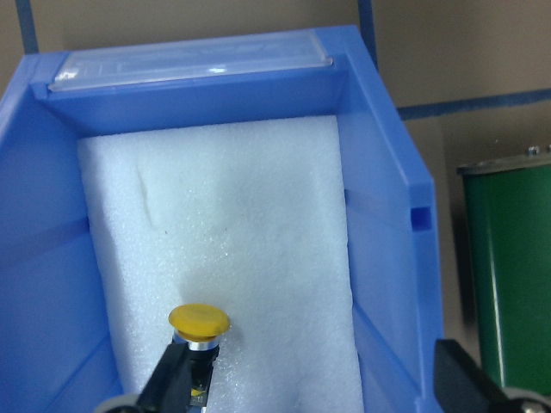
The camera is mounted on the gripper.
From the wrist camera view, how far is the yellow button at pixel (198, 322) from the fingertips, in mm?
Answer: 105mm
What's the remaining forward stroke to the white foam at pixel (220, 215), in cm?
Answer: 11.3cm
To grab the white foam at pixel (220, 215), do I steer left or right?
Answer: left
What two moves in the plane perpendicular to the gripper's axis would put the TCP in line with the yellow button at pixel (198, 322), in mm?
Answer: left 62mm; down 22mm
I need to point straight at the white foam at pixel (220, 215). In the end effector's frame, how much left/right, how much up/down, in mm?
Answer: left 52mm; up 40mm
